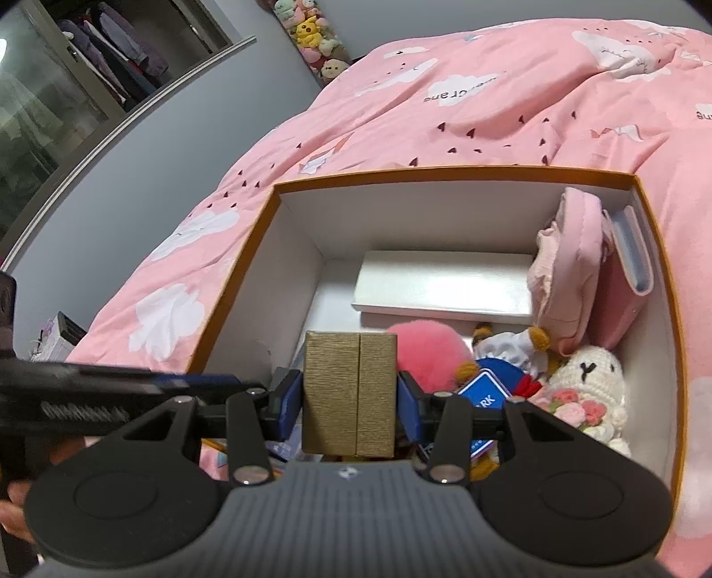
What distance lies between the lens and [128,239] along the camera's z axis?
45.70 inches

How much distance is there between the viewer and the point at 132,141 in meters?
1.091

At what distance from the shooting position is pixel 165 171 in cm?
124.7

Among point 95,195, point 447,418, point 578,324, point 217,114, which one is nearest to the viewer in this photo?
point 447,418

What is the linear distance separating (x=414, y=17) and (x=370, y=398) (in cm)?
208.5

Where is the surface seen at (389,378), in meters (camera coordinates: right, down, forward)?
(0.015, 0.033, 0.133)

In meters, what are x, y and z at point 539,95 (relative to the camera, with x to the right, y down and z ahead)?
(0.276, -0.299, 0.366)

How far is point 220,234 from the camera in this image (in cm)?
49.3

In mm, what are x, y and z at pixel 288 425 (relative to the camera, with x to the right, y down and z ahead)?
(-21, 41, 100)

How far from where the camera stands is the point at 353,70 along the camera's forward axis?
0.882 metres

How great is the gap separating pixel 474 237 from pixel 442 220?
0.103 ft

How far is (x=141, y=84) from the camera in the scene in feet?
4.897

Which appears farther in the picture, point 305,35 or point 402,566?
point 305,35

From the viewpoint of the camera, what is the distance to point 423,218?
10.39 inches

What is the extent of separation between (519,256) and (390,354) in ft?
0.596

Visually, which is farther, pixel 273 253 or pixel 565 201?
pixel 273 253

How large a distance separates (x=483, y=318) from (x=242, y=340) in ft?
0.631

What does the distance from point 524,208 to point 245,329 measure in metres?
0.236

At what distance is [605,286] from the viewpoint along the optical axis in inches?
6.60

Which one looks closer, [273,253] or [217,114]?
[273,253]

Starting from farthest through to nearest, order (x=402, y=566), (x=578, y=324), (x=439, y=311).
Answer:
(x=439, y=311)
(x=578, y=324)
(x=402, y=566)

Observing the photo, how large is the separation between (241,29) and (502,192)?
6.580 feet

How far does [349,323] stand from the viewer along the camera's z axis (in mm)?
316
